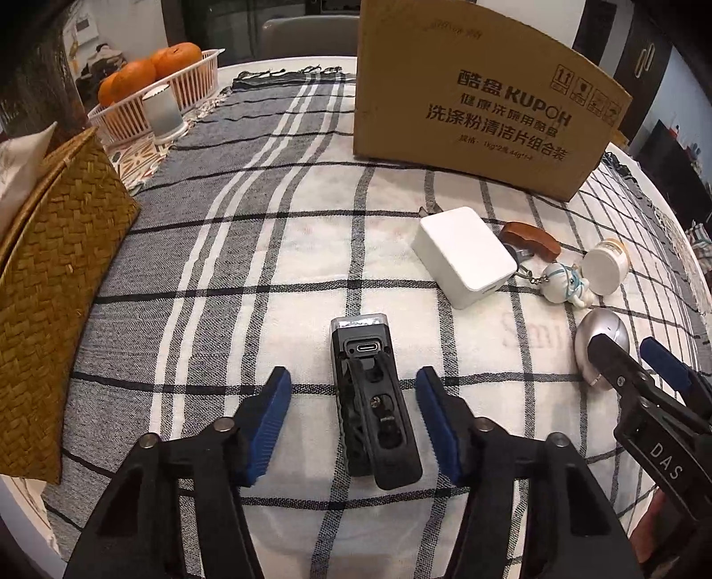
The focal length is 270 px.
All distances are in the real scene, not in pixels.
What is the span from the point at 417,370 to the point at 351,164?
0.168 m

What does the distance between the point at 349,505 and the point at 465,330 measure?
110mm

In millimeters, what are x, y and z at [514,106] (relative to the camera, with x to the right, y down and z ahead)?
(119, -144, 136)

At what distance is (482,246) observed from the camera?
144 millimetres

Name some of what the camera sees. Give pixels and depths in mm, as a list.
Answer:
- silver egg-shaped case [585, 344]: 124 mm
- white charger [463, 256]: 140 mm
- key [521, 255]: 170 mm

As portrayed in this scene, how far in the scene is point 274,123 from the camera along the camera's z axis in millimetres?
240

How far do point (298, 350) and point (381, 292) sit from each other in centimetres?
5.5

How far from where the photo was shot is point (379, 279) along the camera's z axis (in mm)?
156

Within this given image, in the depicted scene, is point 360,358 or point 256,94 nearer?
point 360,358

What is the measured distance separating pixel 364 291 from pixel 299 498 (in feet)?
0.372

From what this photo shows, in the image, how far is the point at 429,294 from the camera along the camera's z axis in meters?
0.154

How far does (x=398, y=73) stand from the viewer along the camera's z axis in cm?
13.2

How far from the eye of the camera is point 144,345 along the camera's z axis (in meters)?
0.129

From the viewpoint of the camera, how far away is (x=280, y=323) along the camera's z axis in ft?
0.464

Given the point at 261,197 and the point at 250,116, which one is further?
the point at 250,116

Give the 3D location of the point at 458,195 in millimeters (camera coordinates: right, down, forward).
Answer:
(85, -86, 196)

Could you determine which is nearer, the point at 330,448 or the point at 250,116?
the point at 330,448

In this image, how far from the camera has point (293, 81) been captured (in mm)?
318
